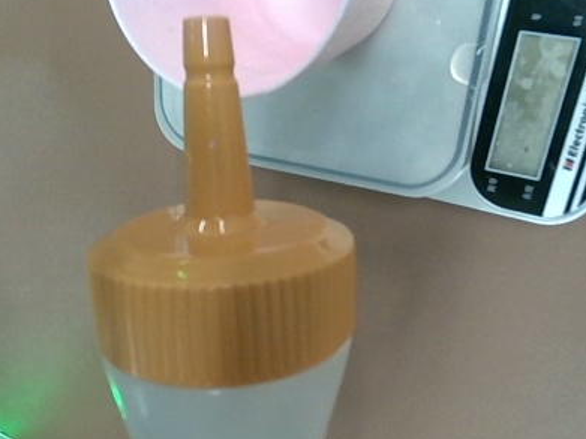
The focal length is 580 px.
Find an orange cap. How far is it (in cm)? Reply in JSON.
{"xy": [222, 289], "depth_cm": 8.2}
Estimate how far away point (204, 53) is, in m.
0.093
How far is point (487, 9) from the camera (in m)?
0.206
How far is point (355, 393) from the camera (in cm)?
33.2
